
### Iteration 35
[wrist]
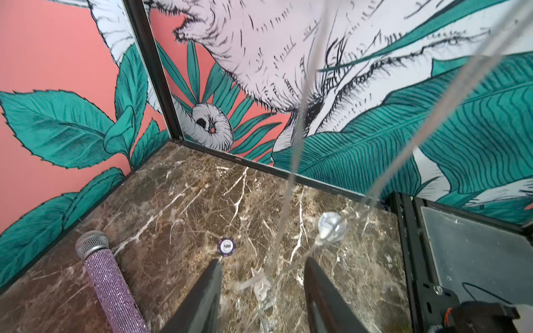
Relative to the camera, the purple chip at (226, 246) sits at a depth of 405 mm.

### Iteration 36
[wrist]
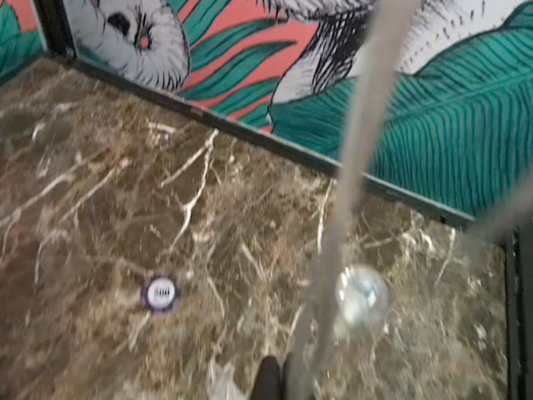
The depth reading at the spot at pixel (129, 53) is 620 mm.
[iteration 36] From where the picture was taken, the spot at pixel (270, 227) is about 480 mm away.

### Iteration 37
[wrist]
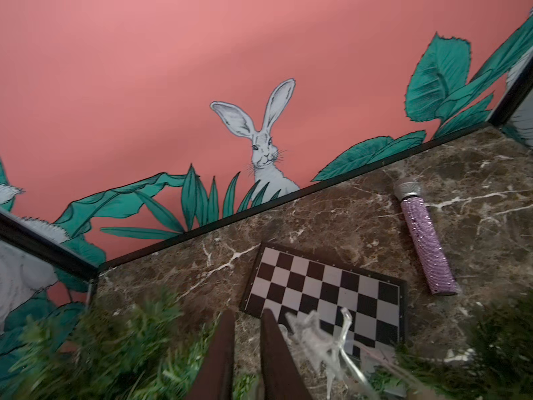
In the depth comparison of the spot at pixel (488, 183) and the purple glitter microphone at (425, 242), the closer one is the purple glitter microphone at (425, 242).
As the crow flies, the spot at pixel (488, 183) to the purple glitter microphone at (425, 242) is 247 mm.
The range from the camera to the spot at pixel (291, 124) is 491 mm.
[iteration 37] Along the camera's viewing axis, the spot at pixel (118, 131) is 370 mm out.

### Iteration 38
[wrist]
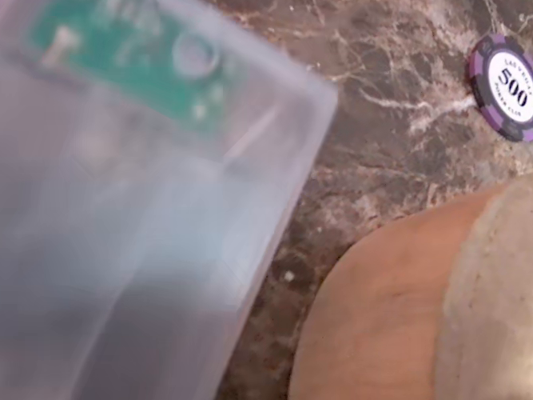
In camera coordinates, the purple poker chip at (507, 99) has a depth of 177 mm.
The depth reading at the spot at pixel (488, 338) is 83 mm.
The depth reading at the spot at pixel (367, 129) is 152 mm.
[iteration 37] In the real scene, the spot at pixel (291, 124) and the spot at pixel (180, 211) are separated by 332 mm, point to point.
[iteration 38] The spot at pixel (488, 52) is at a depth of 179 mm.
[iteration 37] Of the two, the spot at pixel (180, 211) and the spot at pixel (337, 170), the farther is the spot at pixel (337, 170).
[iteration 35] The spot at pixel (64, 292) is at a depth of 344 mm.
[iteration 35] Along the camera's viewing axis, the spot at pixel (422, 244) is 422 mm out.
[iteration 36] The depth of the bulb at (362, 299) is 445 mm.
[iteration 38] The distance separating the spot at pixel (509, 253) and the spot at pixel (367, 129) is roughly 72 mm.
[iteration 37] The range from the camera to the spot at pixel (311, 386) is 388 mm.
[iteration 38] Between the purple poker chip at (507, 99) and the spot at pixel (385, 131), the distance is 57 mm.
